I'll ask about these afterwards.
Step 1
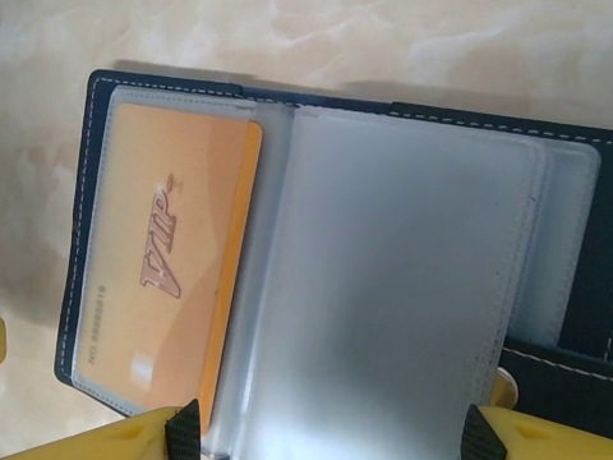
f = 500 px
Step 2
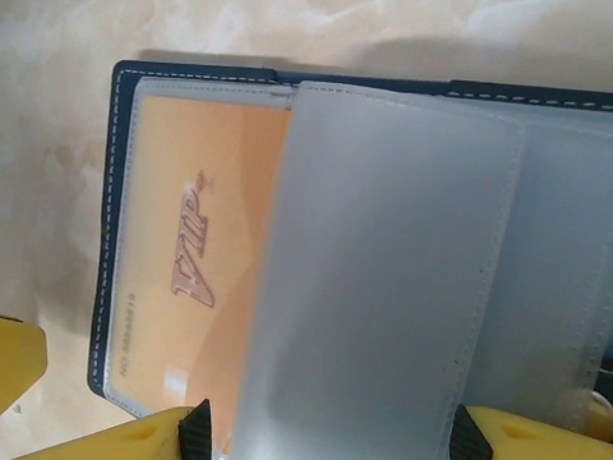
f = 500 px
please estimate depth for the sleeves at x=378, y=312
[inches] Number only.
3.7
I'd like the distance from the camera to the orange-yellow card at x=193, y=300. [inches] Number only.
5.2
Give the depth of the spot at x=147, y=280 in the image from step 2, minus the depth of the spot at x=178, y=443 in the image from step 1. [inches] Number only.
2.3
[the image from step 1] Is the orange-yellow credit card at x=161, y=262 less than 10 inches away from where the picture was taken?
Yep
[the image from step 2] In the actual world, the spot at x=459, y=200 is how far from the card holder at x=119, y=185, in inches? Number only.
4.1
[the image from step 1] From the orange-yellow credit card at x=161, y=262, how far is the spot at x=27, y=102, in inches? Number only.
3.8
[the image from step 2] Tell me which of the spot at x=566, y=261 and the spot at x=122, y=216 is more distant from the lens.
spot at x=122, y=216
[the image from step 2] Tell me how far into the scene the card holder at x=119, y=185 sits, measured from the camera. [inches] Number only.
6.0
